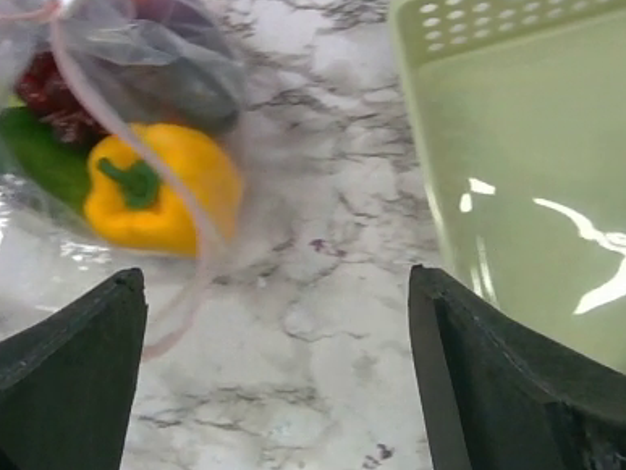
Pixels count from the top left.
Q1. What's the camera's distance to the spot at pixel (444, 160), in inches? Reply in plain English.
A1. The distance from the camera to the spot at pixel (444, 160) is 16.1 inches.

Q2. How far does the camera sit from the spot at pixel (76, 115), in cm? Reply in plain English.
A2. The spot at pixel (76, 115) is at a depth of 32.1 centimetres.

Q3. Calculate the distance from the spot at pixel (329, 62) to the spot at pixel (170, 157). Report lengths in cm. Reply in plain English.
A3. Straight-line distance, the spot at pixel (329, 62) to the spot at pixel (170, 157): 17.1 centimetres.

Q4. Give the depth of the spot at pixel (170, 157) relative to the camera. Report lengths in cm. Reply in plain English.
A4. The spot at pixel (170, 157) has a depth from the camera of 31.6 centimetres.

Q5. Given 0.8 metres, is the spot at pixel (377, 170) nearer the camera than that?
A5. yes

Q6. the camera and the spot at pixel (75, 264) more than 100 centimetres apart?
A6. no

